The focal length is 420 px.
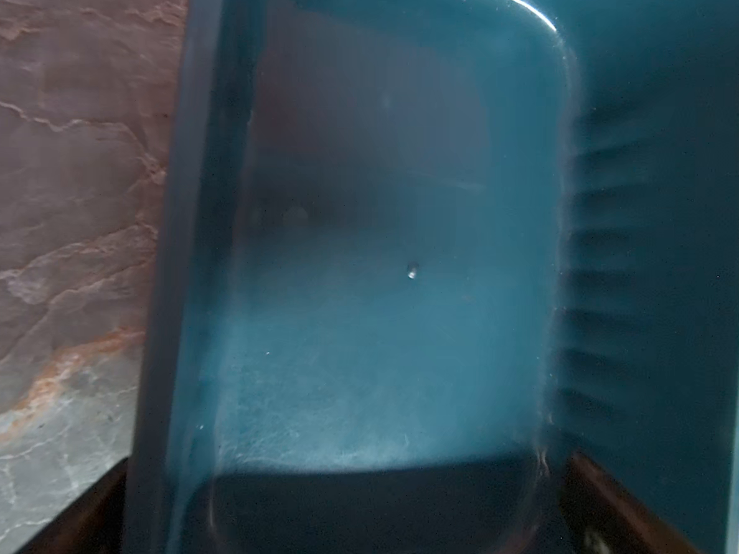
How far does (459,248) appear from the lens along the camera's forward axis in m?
0.17

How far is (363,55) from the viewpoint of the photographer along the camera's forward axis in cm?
14.6

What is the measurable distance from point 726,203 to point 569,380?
0.08 m

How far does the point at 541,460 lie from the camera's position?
7.26 inches

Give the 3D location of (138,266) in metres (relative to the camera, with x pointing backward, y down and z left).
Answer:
(-0.129, -0.004, 0.073)

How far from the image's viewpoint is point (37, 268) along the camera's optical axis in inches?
4.71

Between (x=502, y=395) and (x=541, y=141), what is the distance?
100mm

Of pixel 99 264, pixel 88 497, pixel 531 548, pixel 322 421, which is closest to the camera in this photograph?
pixel 88 497

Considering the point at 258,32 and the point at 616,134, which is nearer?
the point at 258,32

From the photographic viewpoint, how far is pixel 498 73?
16.6cm

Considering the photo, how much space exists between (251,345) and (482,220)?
0.10 metres

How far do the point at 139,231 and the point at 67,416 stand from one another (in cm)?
5.5

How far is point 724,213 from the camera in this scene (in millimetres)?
135

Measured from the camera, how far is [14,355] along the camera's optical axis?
0.12 meters

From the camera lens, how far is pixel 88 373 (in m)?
0.13

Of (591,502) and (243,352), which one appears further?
(243,352)

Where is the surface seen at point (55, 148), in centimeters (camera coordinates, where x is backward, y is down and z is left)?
(-11.9, -3.6, 9.4)

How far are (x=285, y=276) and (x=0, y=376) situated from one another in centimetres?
8.5

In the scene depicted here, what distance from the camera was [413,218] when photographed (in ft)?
0.52

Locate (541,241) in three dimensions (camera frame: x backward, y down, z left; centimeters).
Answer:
(-18.0, -1.5, -7.2)

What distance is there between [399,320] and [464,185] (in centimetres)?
5.6

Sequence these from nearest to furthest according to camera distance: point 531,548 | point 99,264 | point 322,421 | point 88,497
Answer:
point 88,497 < point 99,264 < point 322,421 < point 531,548

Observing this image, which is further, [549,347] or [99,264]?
[549,347]
